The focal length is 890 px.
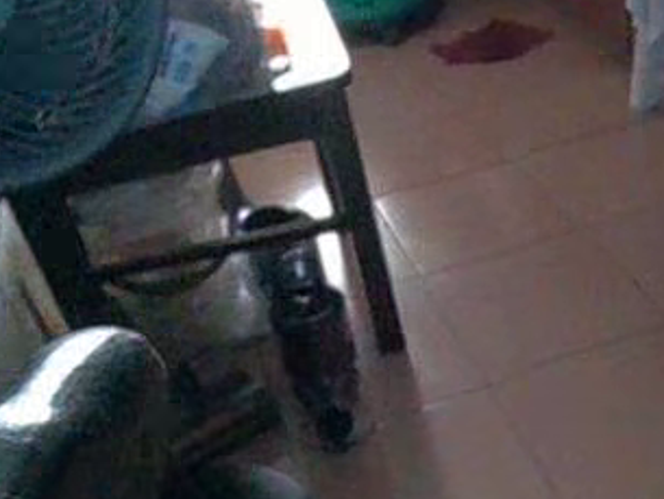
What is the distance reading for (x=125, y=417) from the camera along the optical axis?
0.289 feet

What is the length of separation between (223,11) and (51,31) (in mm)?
388

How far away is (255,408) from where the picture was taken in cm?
114.2

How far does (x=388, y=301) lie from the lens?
1189mm

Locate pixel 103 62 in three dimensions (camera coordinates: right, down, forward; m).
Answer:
(-0.146, -0.119, 0.593)

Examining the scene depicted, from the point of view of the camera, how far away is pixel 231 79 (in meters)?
0.984

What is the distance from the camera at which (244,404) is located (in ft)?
3.750

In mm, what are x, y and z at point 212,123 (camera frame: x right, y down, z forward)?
(-130, -137, 1000)

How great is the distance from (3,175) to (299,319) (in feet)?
1.587

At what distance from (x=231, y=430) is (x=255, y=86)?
0.429m

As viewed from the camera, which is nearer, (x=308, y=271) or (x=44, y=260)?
(x=44, y=260)

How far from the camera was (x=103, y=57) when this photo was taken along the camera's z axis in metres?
0.593

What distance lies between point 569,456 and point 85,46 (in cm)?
71.1

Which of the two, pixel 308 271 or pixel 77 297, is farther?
pixel 308 271

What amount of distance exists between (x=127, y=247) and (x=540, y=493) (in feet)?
1.922

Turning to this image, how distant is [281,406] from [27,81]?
68.9cm

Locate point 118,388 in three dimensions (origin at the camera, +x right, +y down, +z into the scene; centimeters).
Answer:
(-2.1, 1.4, 8.9)

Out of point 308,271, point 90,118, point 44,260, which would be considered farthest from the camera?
point 308,271

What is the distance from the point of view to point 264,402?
3.777ft

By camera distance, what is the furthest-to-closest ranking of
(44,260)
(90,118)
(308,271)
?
(308,271) → (44,260) → (90,118)

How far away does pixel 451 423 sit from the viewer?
1093 millimetres

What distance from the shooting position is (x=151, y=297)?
117.5cm
